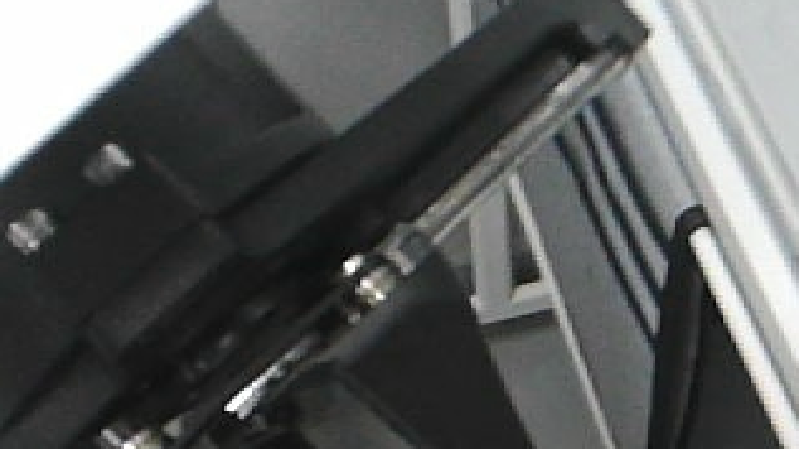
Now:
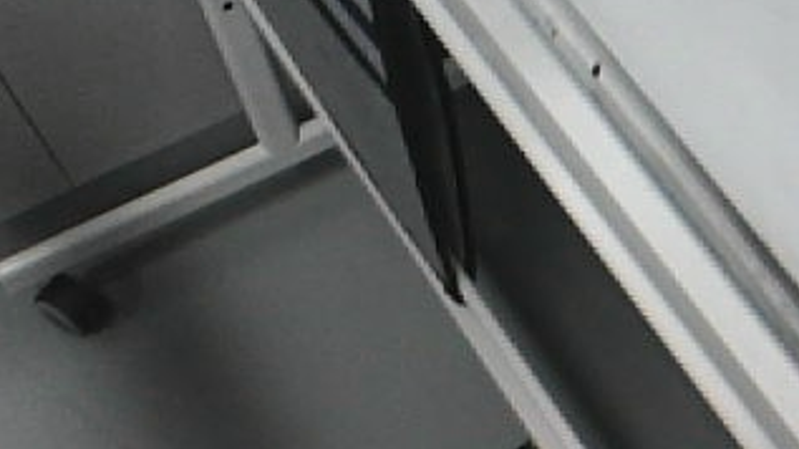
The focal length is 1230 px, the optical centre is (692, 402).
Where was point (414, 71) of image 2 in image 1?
[680, 325]
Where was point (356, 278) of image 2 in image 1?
[529, 435]
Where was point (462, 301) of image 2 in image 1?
out of view
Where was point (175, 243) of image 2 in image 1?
hidden
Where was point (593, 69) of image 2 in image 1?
out of view
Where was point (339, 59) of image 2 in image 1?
[606, 289]
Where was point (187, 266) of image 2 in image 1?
hidden
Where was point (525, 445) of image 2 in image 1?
out of view
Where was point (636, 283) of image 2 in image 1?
out of view
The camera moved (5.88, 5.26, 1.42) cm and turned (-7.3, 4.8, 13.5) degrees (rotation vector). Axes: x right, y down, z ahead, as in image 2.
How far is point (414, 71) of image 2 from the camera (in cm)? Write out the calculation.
Same point in image 1: (680, 325)
Lens distortion: small
Without the rotation = (680, 325) rotated by (7.3, -4.8, -13.5) degrees = (540, 183)
Disparity in x = 540 - 414 = 126 px
Pixels from centre = 540 - 692 = -152 px
Depth = (focal length * move right - pixels from centre * move ahead) / disparity = (1230 * 5.88 - (-152) * 1.42) / 126 = (7232.4 - (-215.84)) / 126 = 7448.24 / 126 = 59.1 cm
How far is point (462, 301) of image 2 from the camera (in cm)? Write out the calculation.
Same point in image 1: out of view, so can't triangulate
Depth ≈ 75.5 cm
